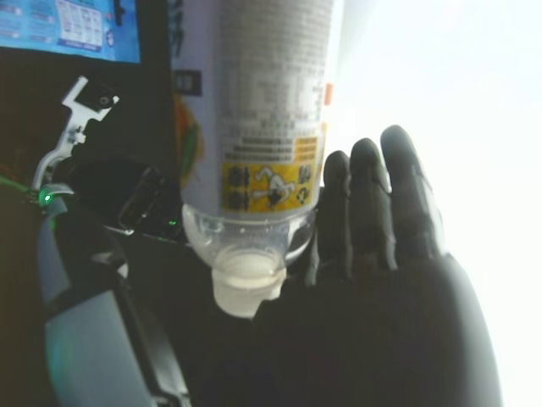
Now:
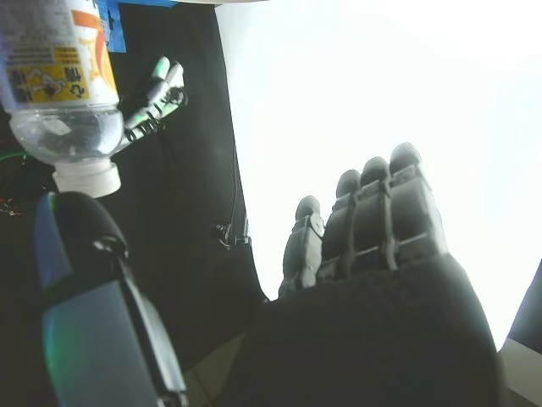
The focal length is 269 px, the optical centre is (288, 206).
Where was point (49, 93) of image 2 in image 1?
moved
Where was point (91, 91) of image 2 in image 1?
moved
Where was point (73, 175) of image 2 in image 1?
moved
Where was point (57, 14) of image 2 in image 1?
moved
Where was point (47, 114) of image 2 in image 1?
moved
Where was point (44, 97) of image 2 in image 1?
moved
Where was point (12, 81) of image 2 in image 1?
moved
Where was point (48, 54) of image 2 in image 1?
moved
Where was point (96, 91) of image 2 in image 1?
moved
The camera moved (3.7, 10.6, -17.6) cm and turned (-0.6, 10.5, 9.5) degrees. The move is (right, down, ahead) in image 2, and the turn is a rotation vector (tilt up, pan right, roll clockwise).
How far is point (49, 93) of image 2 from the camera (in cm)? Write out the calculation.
Match in image 1: it moved, so can't triangulate
Depth ≈ 13.4 cm
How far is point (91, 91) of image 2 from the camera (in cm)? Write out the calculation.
Match in image 1: it moved, so can't triangulate
Depth ≈ 14.5 cm
